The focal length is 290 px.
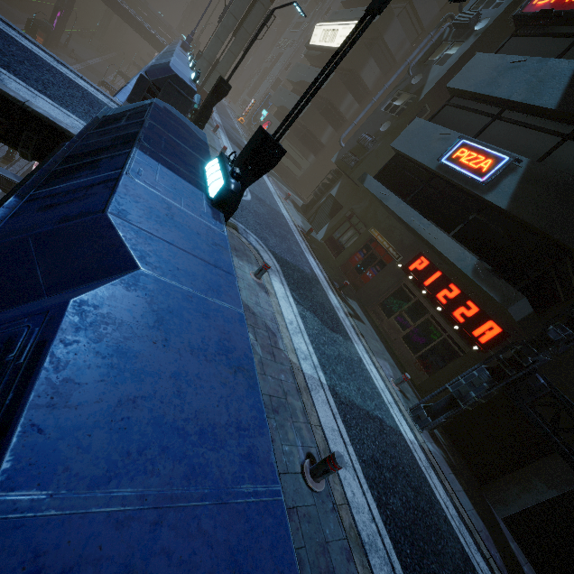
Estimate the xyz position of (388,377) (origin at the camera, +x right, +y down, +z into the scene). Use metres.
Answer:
(3.49, 3.11, 9.90)

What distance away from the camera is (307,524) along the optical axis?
3.85 meters

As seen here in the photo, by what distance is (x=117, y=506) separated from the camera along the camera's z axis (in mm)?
1024

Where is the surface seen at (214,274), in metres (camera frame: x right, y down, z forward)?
(-0.65, -0.11, 2.60)

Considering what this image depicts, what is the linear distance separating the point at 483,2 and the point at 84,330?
23101 mm

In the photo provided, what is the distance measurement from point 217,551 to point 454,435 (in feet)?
36.9

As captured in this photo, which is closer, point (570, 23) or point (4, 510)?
point (4, 510)

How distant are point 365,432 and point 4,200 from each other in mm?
7856

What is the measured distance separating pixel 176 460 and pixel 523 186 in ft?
35.7

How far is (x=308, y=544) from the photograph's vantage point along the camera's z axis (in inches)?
144

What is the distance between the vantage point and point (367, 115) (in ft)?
92.6

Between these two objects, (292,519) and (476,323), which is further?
(476,323)

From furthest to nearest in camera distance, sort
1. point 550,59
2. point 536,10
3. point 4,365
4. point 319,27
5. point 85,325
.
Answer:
point 319,27 → point 536,10 → point 550,59 → point 85,325 → point 4,365

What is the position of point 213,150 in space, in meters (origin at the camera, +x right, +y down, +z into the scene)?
(-4.02, -7.50, 15.86)

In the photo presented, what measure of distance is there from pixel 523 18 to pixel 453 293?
10.6m

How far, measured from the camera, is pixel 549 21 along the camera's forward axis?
1022 centimetres

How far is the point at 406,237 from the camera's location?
561 inches

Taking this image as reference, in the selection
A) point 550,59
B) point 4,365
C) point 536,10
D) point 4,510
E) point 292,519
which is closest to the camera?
point 4,510

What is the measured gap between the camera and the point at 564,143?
8373 millimetres

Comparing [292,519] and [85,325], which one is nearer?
[85,325]

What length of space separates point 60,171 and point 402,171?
12598 mm

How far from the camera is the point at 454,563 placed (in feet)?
17.9

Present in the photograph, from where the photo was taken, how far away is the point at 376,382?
9.02 metres
